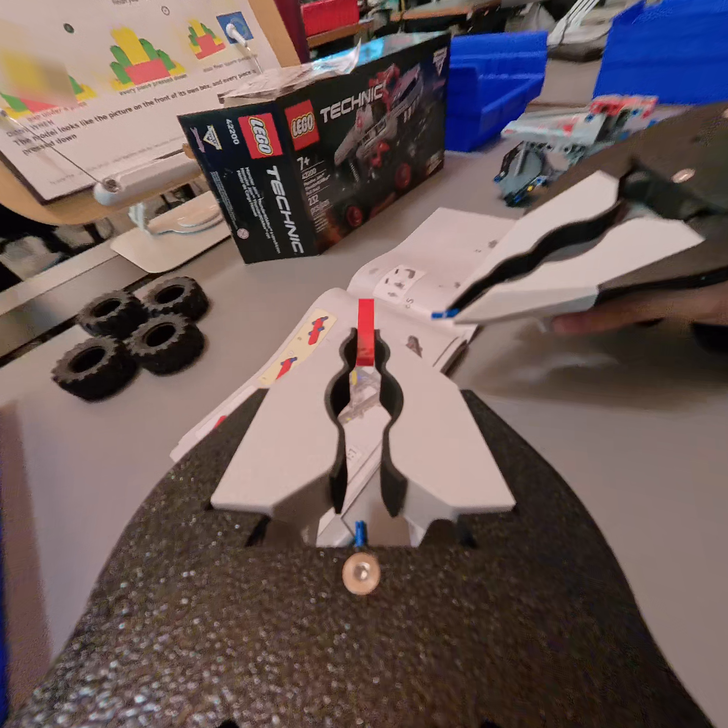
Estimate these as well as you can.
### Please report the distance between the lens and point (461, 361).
around 23.3 centimeters

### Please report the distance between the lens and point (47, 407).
around 26.0 centimeters

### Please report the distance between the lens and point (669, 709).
around 4.0 centimeters

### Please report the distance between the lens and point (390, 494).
around 7.6 centimeters

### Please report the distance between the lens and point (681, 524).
around 15.2 centimeters

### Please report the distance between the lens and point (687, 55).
around 44.0 centimeters

